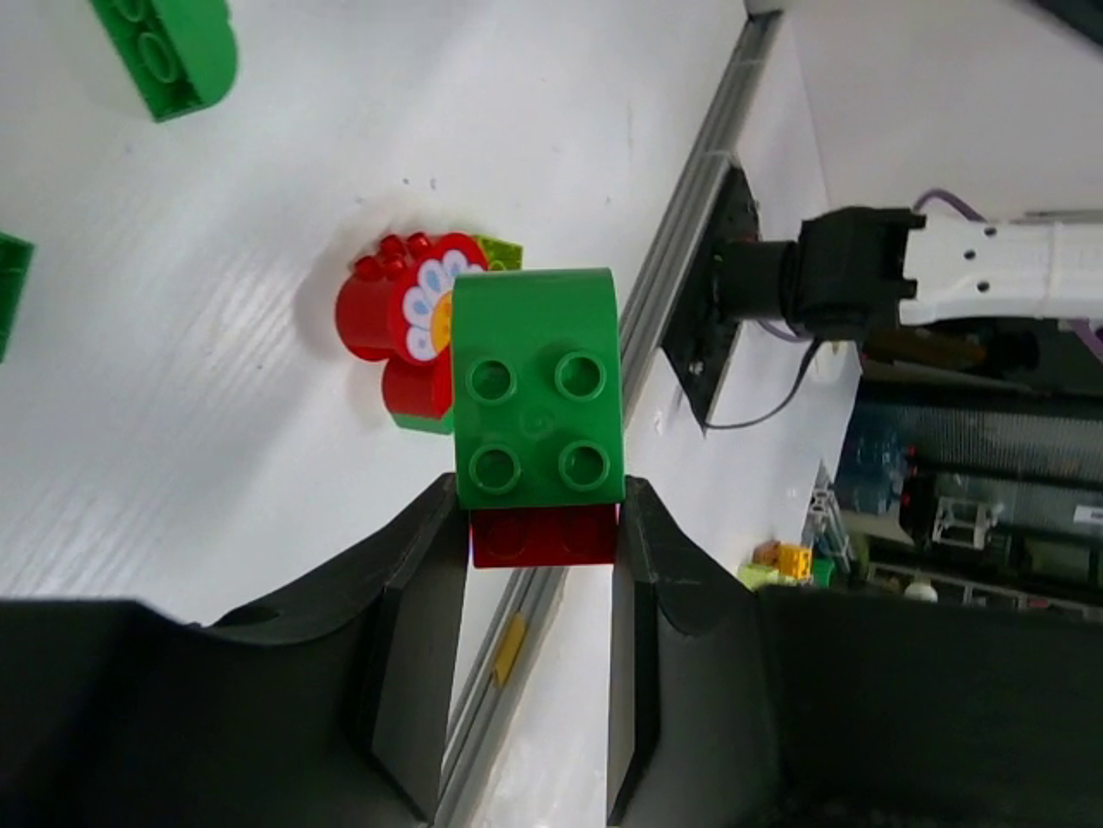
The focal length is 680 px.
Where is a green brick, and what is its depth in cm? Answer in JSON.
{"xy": [535, 335], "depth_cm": 12.8}
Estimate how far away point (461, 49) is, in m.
0.309
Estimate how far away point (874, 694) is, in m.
0.032
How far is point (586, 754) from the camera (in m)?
0.465
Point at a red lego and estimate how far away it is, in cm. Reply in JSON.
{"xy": [545, 535], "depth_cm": 14.0}
